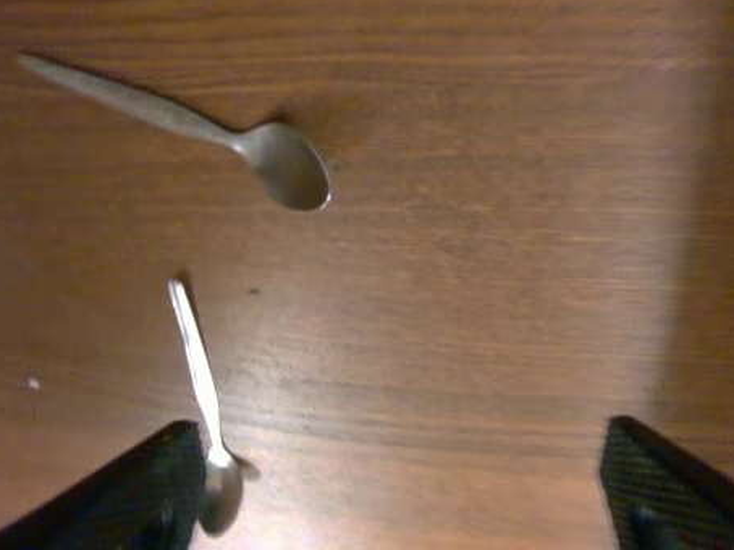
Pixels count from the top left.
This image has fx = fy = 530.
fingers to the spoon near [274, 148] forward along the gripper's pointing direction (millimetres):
122
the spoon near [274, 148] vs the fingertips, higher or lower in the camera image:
higher
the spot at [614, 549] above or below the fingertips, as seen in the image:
below
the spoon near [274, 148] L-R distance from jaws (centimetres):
left 5
